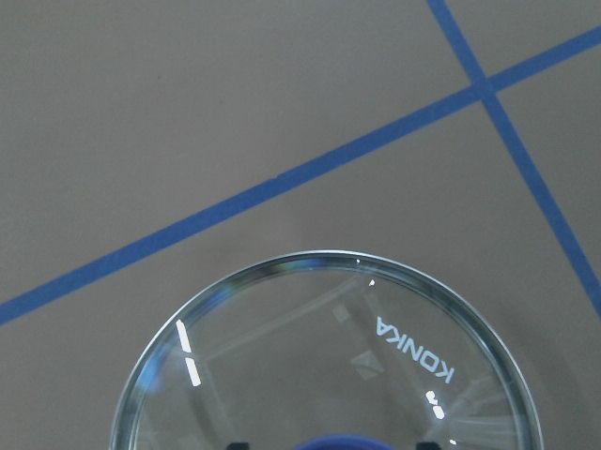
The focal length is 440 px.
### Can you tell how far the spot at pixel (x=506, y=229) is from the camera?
24.8 cm

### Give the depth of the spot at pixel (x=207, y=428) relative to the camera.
20.4 cm

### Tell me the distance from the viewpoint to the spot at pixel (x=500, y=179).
25.1 cm

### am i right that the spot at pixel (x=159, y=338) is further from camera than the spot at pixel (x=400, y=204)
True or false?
False

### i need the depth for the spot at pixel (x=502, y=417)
20.0 cm

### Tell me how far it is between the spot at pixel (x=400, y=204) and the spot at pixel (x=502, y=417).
11.6 cm

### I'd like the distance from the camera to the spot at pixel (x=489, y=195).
24.9 cm

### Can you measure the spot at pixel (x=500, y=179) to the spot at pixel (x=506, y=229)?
2.9 cm

